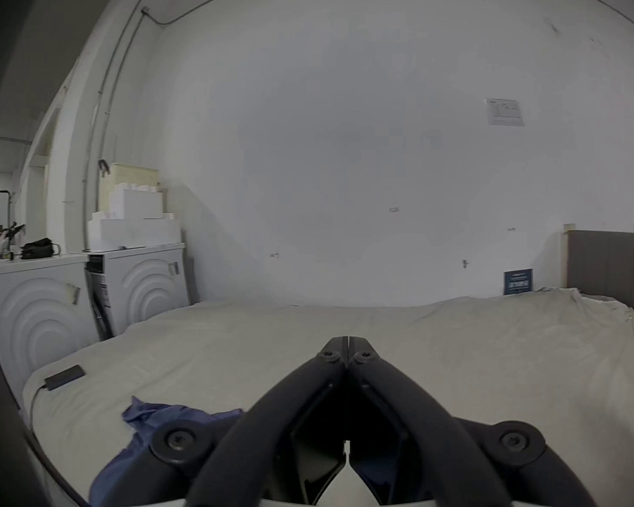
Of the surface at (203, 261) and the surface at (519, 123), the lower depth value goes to the surface at (519, 123).
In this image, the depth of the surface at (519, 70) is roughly 79 cm.
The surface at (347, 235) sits 121 cm from the camera.
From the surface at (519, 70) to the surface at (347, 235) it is 145 cm.
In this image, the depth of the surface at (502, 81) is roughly 85 cm.
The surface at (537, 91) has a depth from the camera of 78 cm.
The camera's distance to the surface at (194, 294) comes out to 155 cm.
